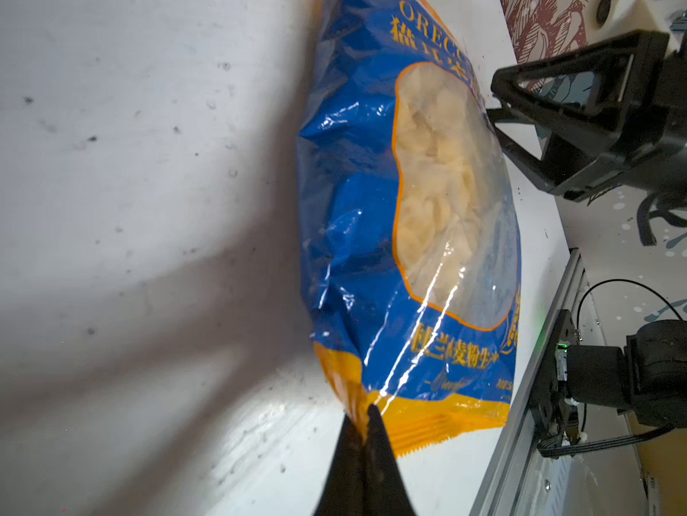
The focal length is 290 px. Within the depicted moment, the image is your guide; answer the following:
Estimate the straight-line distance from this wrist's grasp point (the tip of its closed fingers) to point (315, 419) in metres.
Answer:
0.051

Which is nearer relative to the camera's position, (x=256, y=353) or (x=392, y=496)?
(x=392, y=496)

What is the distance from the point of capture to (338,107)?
11.8 centimetres

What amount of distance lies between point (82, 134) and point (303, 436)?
134 mm

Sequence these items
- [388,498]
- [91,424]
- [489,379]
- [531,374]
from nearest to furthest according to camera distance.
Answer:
[388,498]
[91,424]
[489,379]
[531,374]

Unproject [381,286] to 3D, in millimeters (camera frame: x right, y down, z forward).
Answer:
(14, 9, 103)

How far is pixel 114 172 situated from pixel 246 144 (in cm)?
4.9

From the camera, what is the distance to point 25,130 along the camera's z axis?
0.089 m

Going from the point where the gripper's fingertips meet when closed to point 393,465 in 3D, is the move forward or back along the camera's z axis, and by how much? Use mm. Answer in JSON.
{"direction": "back", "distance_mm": 26}

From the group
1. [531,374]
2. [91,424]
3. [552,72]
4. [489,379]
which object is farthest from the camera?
[531,374]

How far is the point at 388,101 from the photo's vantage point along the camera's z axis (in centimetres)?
12.5

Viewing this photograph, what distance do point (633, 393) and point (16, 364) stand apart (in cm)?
44.0

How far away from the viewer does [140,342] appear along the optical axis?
9.9 centimetres

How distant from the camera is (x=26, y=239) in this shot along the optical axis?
3.38 inches

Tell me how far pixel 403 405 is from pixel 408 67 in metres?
0.142

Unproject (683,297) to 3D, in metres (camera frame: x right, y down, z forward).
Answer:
(0.606, 0.066, 0.480)

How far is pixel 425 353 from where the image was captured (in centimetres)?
11.1

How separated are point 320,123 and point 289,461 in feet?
0.437

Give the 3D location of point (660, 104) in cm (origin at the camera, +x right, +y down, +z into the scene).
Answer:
(17.3, -7.8, 14.6)

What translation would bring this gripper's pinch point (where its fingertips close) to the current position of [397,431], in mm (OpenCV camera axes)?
(15, 9, 9)

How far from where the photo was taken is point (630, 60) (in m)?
0.153

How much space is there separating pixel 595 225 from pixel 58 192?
0.721 metres

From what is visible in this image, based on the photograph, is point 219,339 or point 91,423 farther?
point 219,339

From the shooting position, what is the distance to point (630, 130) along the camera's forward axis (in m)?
0.158

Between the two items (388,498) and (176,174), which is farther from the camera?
(176,174)

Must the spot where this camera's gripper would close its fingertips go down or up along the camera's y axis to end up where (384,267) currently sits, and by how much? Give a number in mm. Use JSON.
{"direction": "up", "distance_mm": 46}

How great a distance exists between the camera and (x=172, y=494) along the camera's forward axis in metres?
0.101
